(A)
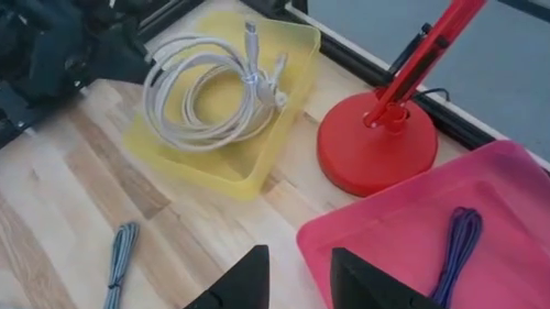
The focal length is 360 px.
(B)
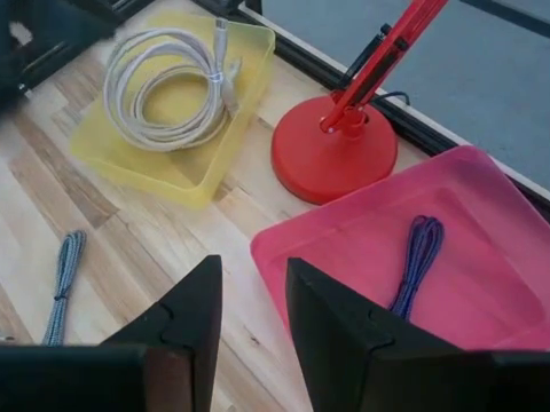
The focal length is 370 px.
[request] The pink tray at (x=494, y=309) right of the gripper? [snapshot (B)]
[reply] yes
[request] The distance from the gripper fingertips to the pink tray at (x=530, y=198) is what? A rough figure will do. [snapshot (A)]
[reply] 39 cm
